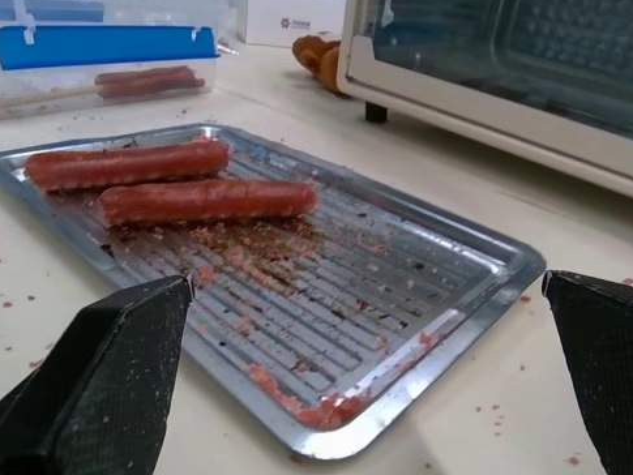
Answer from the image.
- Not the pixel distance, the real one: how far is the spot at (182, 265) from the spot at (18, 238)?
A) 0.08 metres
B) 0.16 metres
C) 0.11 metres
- A
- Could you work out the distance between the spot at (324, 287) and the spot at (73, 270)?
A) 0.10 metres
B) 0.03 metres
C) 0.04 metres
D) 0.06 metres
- A
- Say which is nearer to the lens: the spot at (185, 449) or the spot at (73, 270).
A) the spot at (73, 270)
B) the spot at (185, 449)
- B
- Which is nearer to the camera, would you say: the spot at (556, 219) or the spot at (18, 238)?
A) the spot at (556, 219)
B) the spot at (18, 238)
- B
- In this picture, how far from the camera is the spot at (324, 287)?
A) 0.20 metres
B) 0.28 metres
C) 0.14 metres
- A
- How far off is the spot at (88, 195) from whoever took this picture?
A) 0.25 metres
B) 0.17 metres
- A
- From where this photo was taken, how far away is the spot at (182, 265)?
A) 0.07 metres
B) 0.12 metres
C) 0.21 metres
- C
